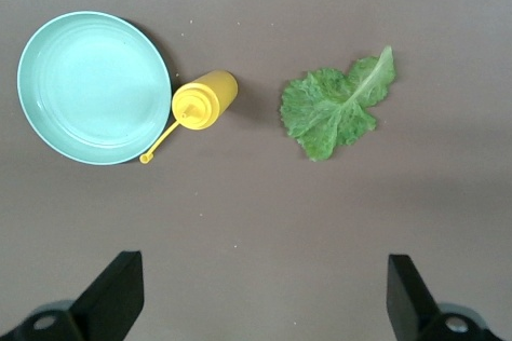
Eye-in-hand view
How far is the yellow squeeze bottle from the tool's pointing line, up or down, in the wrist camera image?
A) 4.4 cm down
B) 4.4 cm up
B
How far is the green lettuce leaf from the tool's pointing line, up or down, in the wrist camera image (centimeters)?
1.2 cm up
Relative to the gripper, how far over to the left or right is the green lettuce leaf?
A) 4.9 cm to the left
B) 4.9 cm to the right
B
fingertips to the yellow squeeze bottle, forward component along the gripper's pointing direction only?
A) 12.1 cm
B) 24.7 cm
B
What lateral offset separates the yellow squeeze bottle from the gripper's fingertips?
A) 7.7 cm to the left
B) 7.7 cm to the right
A
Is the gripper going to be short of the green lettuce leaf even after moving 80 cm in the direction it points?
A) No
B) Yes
A
